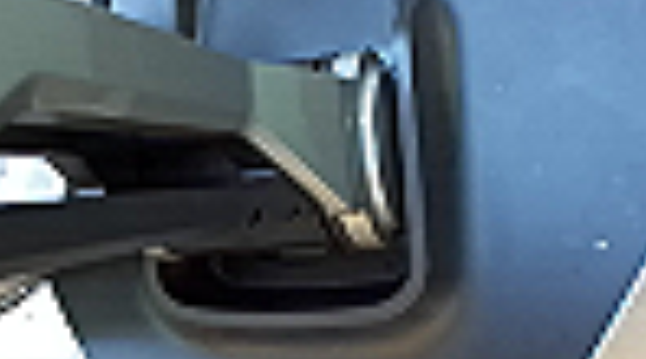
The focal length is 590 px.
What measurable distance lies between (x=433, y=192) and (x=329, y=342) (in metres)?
0.125

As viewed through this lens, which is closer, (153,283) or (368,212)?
(368,212)

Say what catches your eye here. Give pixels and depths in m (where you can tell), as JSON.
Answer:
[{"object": "olive-grey jointed bar", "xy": [140, 62]}, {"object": "metallic joint collar", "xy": [381, 146], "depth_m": 0.329}]

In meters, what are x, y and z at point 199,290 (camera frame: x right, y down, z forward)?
(-0.093, 0.084, 0.442)

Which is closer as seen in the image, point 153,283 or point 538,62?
point 538,62

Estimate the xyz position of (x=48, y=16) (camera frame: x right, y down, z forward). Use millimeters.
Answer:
(-72, -43, 160)

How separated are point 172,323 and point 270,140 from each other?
249 millimetres

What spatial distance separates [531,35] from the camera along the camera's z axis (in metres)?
0.369

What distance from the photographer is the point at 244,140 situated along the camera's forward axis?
26.5 centimetres

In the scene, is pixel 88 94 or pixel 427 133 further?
pixel 427 133

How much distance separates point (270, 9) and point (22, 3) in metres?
0.344

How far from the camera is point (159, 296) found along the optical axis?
43.6 centimetres

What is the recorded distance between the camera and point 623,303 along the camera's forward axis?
0.335 m

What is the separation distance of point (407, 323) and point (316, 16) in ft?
0.799

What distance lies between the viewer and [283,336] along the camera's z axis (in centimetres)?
41.4

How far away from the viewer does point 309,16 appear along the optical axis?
18.32 inches

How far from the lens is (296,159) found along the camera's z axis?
27.8 cm

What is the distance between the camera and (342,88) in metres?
0.316
